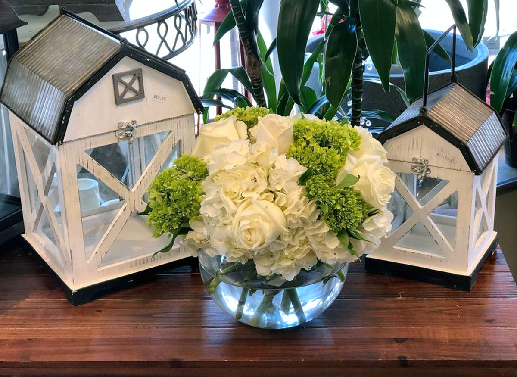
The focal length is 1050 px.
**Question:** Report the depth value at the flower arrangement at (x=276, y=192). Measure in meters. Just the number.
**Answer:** 1.30

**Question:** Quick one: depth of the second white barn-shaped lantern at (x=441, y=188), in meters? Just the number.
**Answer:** 1.53

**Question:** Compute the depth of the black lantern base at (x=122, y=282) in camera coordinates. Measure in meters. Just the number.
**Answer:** 1.54

